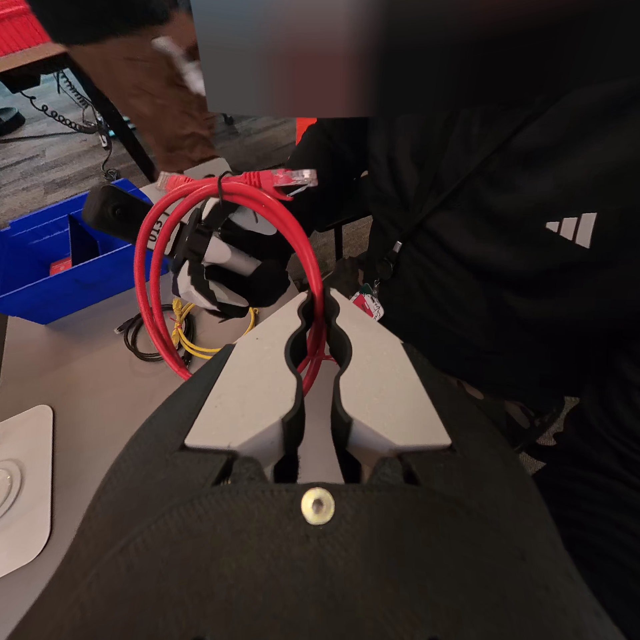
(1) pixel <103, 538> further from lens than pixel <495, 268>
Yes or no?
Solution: no
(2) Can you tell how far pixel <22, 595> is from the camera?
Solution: 34.7 cm
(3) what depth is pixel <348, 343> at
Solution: 9.5 cm
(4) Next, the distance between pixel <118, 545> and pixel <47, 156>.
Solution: 345.9 cm
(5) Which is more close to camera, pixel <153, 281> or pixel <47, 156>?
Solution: pixel <153, 281>
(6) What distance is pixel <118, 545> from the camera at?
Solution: 4.7 cm
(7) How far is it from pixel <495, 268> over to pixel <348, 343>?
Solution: 25.5 cm
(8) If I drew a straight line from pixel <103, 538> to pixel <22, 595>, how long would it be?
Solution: 55.5 cm
